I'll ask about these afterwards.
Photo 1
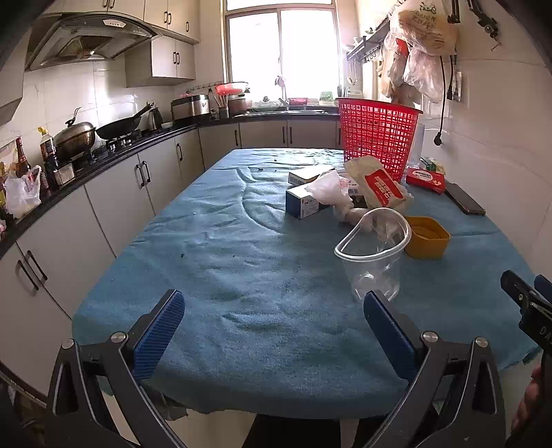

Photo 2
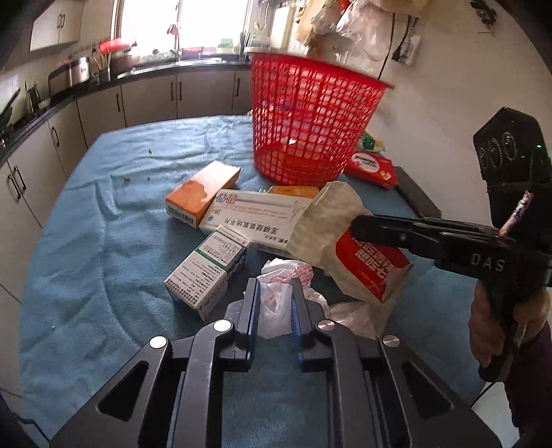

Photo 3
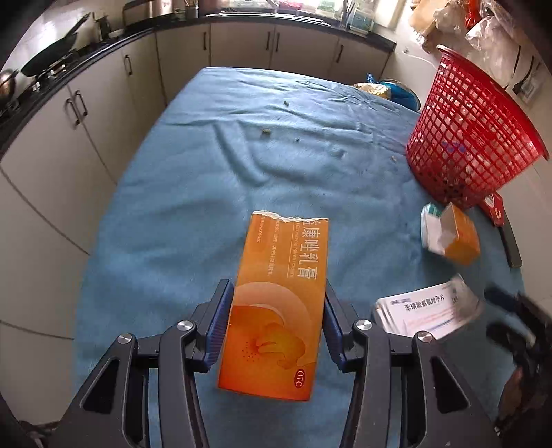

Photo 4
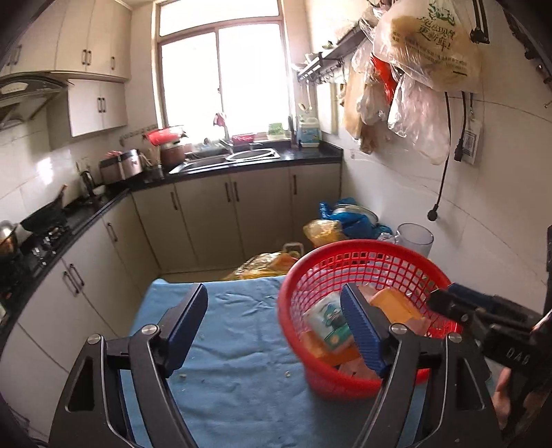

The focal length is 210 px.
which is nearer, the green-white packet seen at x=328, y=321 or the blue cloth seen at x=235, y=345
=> The green-white packet.
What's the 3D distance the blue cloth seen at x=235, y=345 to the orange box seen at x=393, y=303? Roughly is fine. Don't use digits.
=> Twenty-seven centimetres.
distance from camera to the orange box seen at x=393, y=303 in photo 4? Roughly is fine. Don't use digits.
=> Twenty centimetres.
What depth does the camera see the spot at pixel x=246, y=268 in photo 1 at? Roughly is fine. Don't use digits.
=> Twenty-three centimetres.
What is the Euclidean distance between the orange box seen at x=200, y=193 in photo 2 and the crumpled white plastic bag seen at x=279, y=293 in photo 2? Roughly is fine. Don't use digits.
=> Sixteen centimetres.
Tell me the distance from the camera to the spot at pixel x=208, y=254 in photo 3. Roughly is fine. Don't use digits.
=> Fifteen centimetres.
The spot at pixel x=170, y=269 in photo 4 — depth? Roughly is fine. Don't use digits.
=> One hundred fifty-five centimetres.
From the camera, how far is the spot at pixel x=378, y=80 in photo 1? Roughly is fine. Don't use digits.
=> One hundred sixteen centimetres.
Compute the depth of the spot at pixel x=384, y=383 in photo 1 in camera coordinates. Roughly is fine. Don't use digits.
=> Eleven centimetres.
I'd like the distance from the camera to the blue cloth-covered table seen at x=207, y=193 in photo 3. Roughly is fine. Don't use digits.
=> Eighteen centimetres.
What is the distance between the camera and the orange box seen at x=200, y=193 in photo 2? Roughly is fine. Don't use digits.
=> Twenty-three centimetres.
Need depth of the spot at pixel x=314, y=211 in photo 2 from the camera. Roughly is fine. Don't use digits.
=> Fifteen centimetres.
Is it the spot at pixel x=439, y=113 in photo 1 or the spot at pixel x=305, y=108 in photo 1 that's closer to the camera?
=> The spot at pixel x=439, y=113 in photo 1.
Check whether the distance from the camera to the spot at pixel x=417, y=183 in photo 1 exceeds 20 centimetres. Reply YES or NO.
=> YES.
